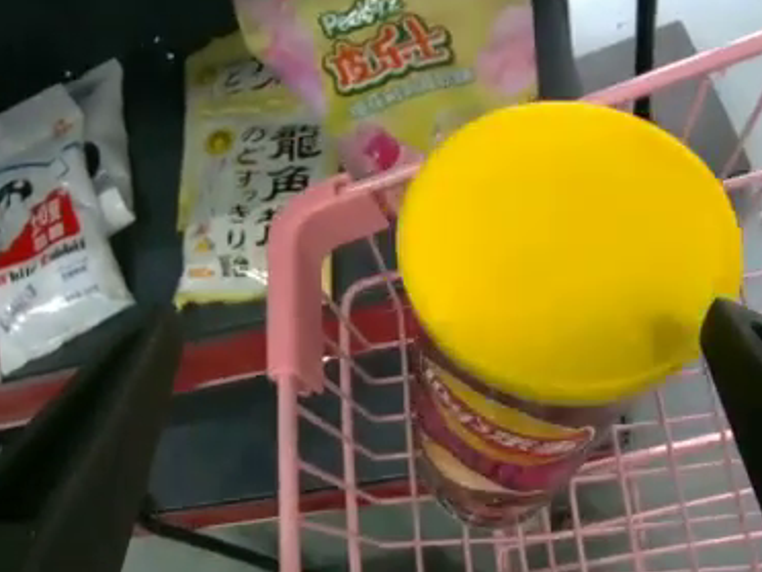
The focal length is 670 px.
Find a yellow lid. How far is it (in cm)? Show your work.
Position in the image: (572, 236)
Endpoints: (426, 163), (698, 335)
Apparent size = sqrt((698 - 426)^2 + (335 - 163)^2) = 322 px
Physical size ≈ 6.1 cm
Depth = focal length * physical size / apparent size = 670 * 6.1 / 322 = 12.7 cm
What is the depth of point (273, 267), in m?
0.252
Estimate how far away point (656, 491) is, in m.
0.811
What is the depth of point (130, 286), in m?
0.553
